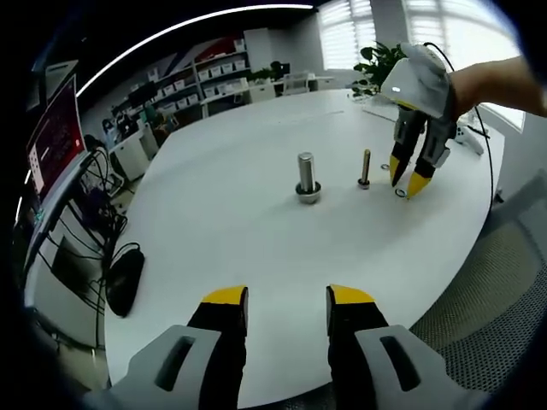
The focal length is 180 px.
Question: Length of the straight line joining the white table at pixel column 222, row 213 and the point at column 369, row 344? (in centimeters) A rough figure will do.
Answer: About 25 centimeters.

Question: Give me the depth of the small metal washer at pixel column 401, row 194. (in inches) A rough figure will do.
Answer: About 9 inches.

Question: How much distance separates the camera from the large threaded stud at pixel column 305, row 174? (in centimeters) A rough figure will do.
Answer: About 23 centimeters.

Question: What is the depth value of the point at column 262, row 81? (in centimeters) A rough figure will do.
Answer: About 289 centimeters.

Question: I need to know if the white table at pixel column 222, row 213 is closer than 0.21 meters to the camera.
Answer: Nope.

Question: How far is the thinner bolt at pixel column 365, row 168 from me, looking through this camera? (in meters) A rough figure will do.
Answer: About 0.24 meters.

